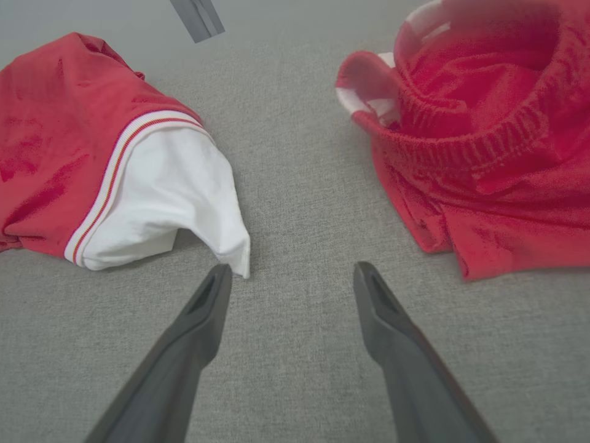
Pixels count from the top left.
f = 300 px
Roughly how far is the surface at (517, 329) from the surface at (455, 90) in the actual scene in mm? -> The surface at (517, 329) and the surface at (455, 90) sit about 107 millimeters from each other.
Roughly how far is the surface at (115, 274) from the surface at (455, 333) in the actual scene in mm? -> The surface at (115, 274) and the surface at (455, 333) sit about 191 millimeters from each other.
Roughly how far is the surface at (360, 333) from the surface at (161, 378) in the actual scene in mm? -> The surface at (360, 333) and the surface at (161, 378) sit about 89 millimeters from each other.
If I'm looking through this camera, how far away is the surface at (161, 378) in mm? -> The depth of the surface at (161, 378) is 64 millimeters.
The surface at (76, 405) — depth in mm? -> In this image, the depth of the surface at (76, 405) is roughly 156 millimeters.
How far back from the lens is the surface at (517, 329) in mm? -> As far as I can tell, the surface at (517, 329) is 116 millimeters from the camera.
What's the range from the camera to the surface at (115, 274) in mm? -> The distance from the camera to the surface at (115, 274) is 188 millimeters.
